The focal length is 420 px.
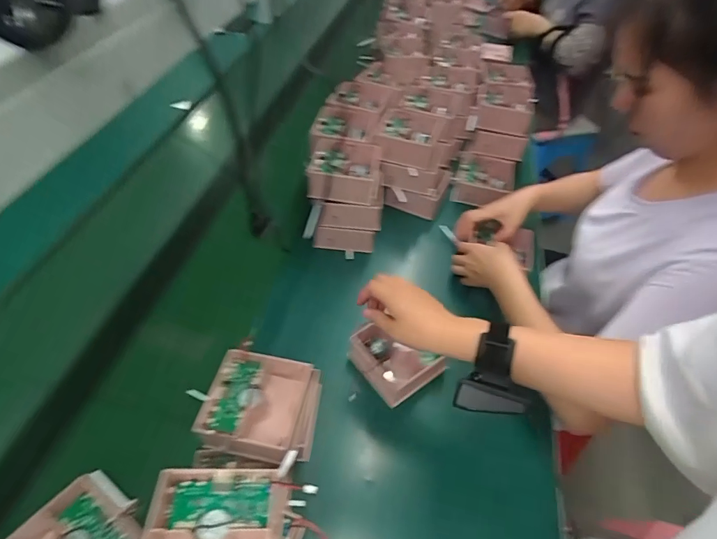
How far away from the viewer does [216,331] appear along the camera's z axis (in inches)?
25.63

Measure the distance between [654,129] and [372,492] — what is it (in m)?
0.577

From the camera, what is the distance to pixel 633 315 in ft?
1.584

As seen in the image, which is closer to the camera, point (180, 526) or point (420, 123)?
point (180, 526)

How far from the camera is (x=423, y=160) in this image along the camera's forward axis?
72.9cm

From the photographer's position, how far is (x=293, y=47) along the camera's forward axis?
64.15 inches

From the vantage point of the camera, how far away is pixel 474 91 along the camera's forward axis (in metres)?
0.848

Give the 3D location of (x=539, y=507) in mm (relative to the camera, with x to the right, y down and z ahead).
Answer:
(240, 315, 558)

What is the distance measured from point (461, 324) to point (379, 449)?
28.4 cm

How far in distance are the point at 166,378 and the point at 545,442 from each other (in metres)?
0.545

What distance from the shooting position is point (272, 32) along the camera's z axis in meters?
1.550

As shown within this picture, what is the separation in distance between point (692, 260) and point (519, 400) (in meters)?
0.233

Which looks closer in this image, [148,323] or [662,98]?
[662,98]

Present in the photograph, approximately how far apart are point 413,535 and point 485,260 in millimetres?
393

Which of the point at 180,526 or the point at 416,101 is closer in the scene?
the point at 180,526

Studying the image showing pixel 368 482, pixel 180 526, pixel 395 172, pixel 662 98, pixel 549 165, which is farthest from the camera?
pixel 549 165

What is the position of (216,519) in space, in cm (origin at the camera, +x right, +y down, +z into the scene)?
(-11.9, 21.0, 35.3)

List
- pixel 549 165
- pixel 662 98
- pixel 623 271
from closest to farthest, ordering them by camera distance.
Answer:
pixel 662 98 < pixel 623 271 < pixel 549 165

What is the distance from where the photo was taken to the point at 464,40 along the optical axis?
98.9cm

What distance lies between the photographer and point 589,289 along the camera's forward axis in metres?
0.594

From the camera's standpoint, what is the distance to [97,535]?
434 millimetres

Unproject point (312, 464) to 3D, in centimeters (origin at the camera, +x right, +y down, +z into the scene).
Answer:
(-6.7, 28.4, 61.2)

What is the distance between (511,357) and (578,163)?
5.112 ft
